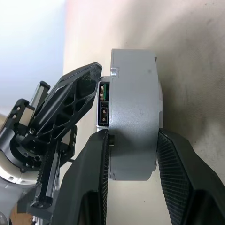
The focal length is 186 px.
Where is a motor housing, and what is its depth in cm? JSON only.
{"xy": [133, 113], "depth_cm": 8.8}
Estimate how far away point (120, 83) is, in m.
0.094
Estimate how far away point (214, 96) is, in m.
0.102
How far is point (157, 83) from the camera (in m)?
0.092
